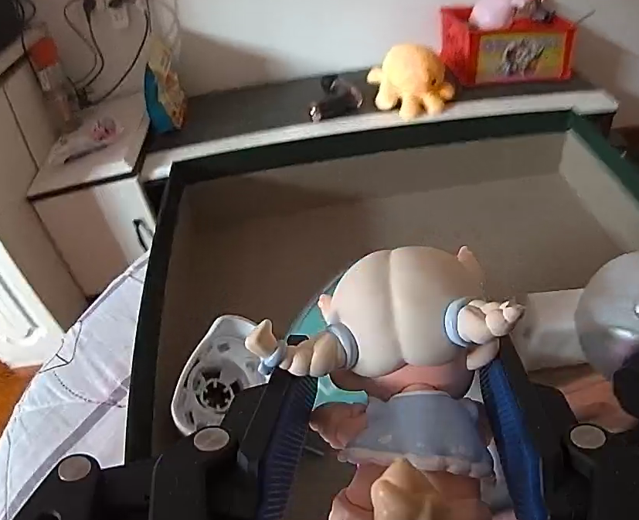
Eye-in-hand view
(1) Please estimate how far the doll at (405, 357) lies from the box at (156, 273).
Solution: I'd say 16.6 cm.
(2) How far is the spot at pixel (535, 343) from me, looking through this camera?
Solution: 19.1 cm or so.
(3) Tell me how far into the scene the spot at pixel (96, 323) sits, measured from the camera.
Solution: Approximately 27.8 cm.
